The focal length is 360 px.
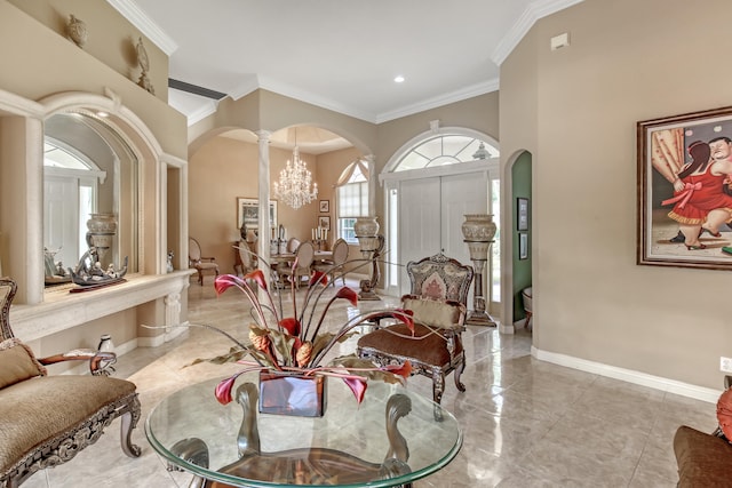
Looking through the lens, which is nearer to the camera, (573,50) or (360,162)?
(573,50)

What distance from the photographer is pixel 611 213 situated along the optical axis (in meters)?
3.24

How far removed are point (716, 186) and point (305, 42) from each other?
419cm

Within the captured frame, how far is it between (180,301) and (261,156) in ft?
7.60

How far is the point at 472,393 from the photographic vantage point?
295 cm

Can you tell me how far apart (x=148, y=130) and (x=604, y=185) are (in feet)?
14.6

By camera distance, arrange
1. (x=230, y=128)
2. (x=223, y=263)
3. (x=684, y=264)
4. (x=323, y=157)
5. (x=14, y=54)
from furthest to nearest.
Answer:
(x=323, y=157) → (x=223, y=263) → (x=230, y=128) → (x=684, y=264) → (x=14, y=54)

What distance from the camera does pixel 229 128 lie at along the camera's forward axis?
6.03 metres

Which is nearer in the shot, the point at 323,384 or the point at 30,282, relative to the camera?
the point at 323,384

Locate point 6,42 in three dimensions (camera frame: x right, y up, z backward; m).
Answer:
(-2.28, 1.28, -2.31)

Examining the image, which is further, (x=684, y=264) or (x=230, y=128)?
(x=230, y=128)

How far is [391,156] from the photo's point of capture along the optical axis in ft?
22.6

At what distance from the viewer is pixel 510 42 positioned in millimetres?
4168

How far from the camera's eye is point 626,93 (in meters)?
3.12

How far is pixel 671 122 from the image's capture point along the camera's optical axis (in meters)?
2.89

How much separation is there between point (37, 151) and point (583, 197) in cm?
440

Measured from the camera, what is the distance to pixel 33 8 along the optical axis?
9.02 feet

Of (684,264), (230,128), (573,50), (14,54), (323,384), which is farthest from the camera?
(230,128)

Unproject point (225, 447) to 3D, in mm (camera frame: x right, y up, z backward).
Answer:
(-574, -834, -1492)

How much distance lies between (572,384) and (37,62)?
4.77 meters

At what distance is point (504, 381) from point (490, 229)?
215cm

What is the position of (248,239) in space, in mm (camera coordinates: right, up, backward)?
(-2908, 113, -9039)

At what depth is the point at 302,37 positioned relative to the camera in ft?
13.8
